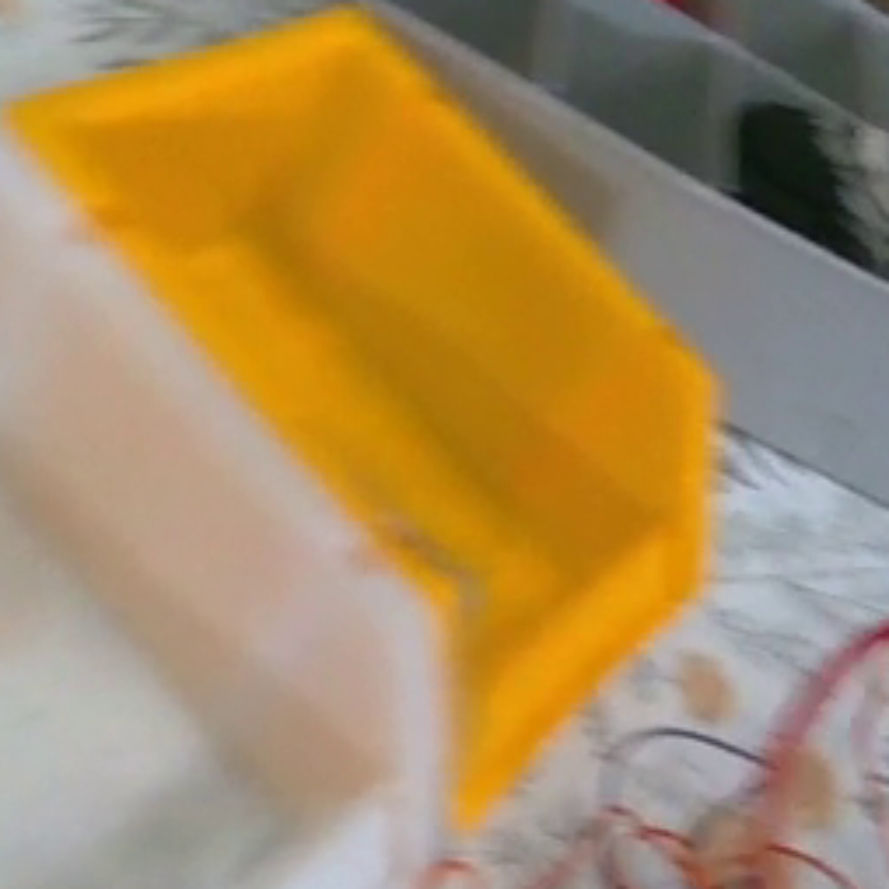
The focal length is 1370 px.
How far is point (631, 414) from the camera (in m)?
0.347
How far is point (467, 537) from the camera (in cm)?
38.4
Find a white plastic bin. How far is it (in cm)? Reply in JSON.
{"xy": [50, 680], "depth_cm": 30.6}
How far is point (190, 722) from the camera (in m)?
0.316
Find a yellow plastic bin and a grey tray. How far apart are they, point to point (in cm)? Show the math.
Yellow plastic bin: at (386, 285), depth ≈ 37.6 cm
Grey tray: at (621, 162), depth ≈ 37.9 cm
Offset across the image ≈ 7.4 cm
Depth offset = 37.9 - 37.6 = 0.3 cm
Straight-line distance = √(offset across the image² + depth offset²) = √(7.4² + 0.3²) = 7.4 cm
